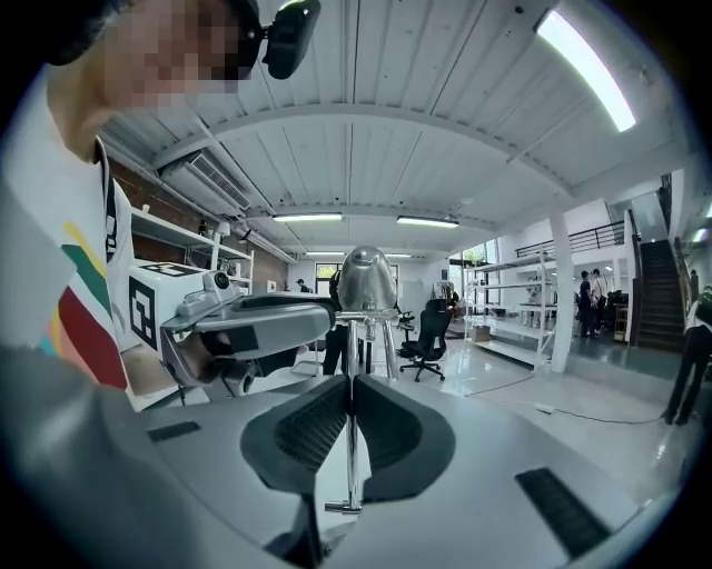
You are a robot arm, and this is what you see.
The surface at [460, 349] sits 128.5in from the camera.
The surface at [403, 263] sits 201.9in from the camera.
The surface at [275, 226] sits 145.4in from the camera.
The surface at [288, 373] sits 94.6in from the camera.
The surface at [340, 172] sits 84.5in from the camera.
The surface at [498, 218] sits 112.6in from the camera.
